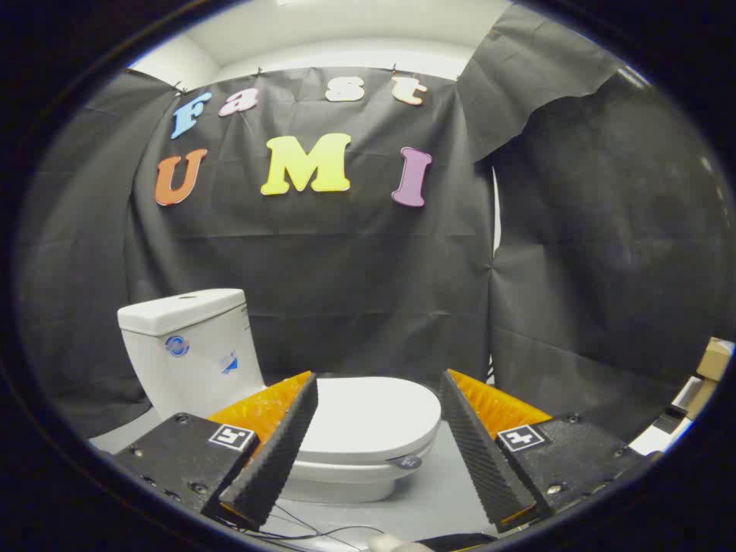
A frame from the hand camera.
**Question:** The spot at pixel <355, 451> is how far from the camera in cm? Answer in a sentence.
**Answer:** I'd say 34.3 centimetres.

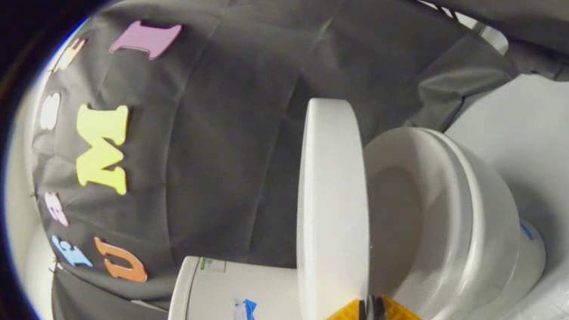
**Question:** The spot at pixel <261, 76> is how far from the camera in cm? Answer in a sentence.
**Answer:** I'd say 83.4 centimetres.

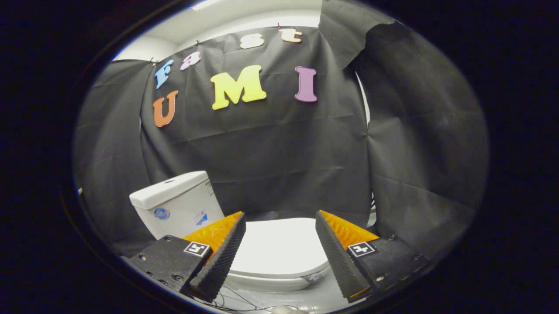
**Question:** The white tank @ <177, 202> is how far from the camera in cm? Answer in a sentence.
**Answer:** I'd say 32.8 centimetres.

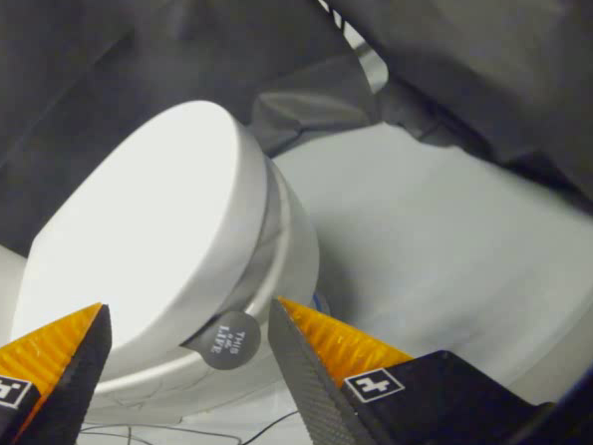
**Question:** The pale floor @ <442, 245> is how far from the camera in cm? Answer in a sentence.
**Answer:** I'd say 61.0 centimetres.

